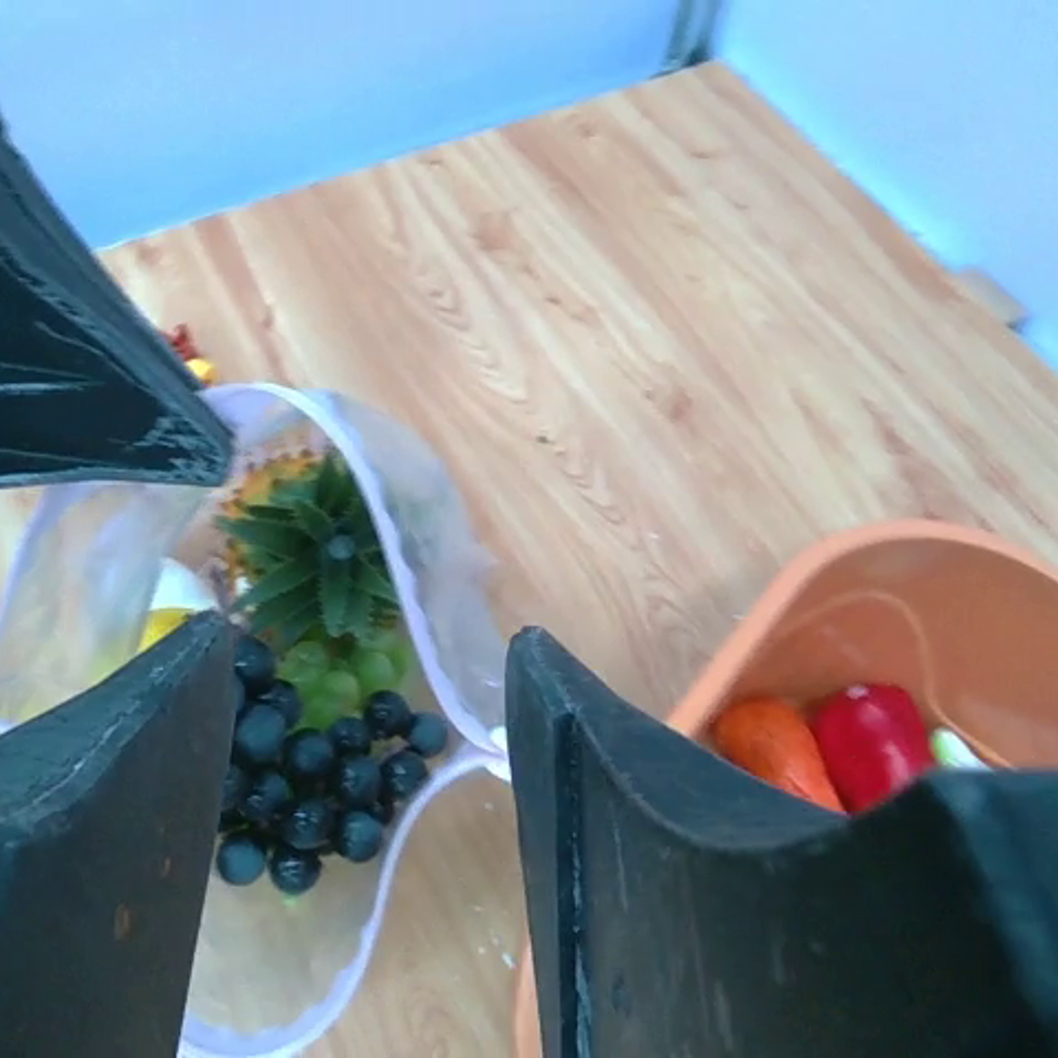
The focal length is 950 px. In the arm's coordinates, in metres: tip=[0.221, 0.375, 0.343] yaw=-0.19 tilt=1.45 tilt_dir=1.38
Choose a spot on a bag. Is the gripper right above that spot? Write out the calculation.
Bag: at (281, 957)
Spot straight below the gripper: (378, 959)
Gap right in the image: about -0.044 m
Gap up in the image: about 0.000 m
Image right, in the arm's axes = (cos(yaw), sin(yaw)) = (cos(-0.19), sin(-0.19)) = (0.982, -0.189)
Image up, in the arm's axes = (-sin(yaw), cos(yaw)) = (0.189, 0.982)
Move = gap right * image right + gap up * image up = -0.044 * (0.982, -0.189) + 0.000 * (0.189, 0.982) = (-0.043, 0.008) m
Goal = tip + move = (0.221, 0.375) + (-0.043, 0.008) = (0.178, 0.383) m
Length of the move = sqrt((-0.043)^2 + 0.008^2) = 0.044 m
Lined up (within 0.02 m)? 0.044 >= 0.02, so no
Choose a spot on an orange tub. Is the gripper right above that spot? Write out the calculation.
Orange tub: at (911, 605)
Spot straight below the gripper: (378, 959)
Gap right in the image: about 0.213 m
Gap up in the image: about 0.113 m
Image right, in the arm's axes = (cos(yaw), sin(yaw)) = (cos(-0.19), sin(-0.19)) = (0.982, -0.189)
Image up, in the arm's axes = (-sin(yaw), cos(yaw)) = (0.189, 0.982)
Move = gap right * image right + gap up * image up = 0.213 * (0.982, -0.189) + 0.113 * (0.189, 0.982) = (0.231, 0.071) m
Goal = tip + move = (0.221, 0.375) + (0.231, 0.071) = (0.452, 0.446) m
Length of the move = sqrt(0.231^2 + 0.071^2) = 0.242 m
Lined up (within 0.02 m)? 0.242 >= 0.02, so no
